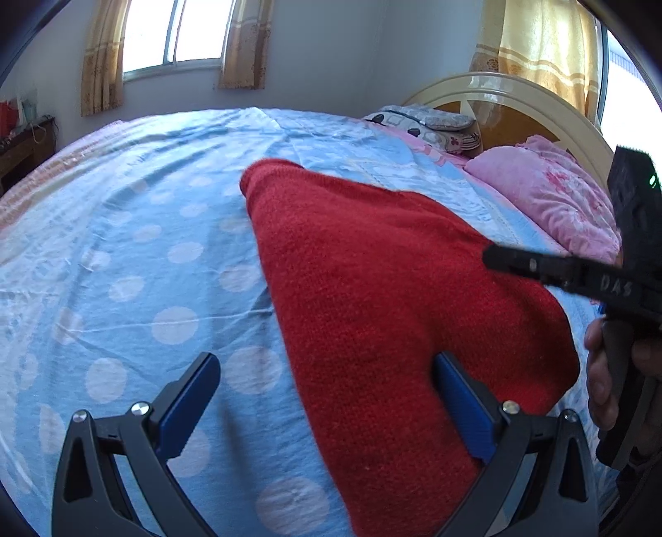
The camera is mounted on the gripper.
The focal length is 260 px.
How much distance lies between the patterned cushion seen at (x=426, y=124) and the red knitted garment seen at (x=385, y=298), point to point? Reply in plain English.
The real-world distance between the patterned cushion seen at (x=426, y=124) and the red knitted garment seen at (x=385, y=298) is approximately 1.168 metres.
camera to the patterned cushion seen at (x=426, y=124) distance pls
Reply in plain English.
From the viewpoint of this photo, the patterned cushion seen at (x=426, y=124) is 0.920 metres away.
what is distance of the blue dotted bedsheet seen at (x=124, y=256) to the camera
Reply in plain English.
The distance between the camera and the blue dotted bedsheet seen at (x=124, y=256) comes out to 0.159 metres.
